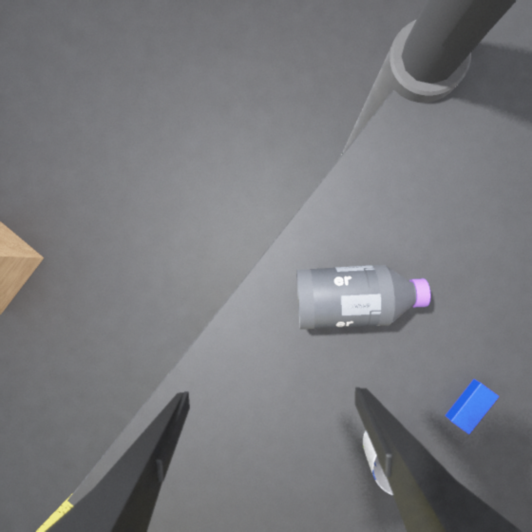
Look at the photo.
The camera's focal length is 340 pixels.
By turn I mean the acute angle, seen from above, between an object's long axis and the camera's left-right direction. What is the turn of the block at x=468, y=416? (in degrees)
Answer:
53
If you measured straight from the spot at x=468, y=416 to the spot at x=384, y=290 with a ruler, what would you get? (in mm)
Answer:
186
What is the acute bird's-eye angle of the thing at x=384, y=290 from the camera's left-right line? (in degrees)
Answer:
3
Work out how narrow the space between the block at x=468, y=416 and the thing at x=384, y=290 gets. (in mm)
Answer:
112
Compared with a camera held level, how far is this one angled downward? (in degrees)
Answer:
86
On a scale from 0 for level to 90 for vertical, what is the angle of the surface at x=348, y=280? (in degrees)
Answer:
36
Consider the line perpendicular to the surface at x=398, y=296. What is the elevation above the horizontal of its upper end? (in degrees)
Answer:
55
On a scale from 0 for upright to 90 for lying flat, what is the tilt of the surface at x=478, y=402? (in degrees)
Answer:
90
